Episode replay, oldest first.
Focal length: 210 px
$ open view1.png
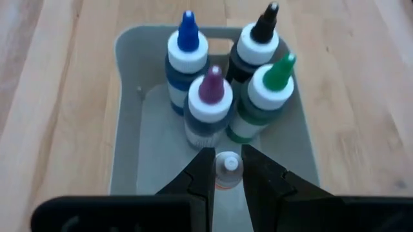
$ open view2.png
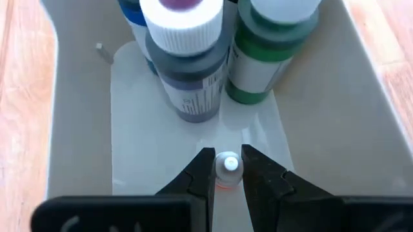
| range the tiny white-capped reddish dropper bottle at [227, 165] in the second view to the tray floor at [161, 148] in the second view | 6.8 cm |
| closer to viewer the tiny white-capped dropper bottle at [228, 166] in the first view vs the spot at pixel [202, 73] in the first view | The tiny white-capped dropper bottle at [228, 166] in the first view |
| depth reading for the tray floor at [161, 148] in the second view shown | 14.9 cm |
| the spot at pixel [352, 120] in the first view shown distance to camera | 24.1 cm |
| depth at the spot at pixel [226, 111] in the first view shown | 13.1 cm |
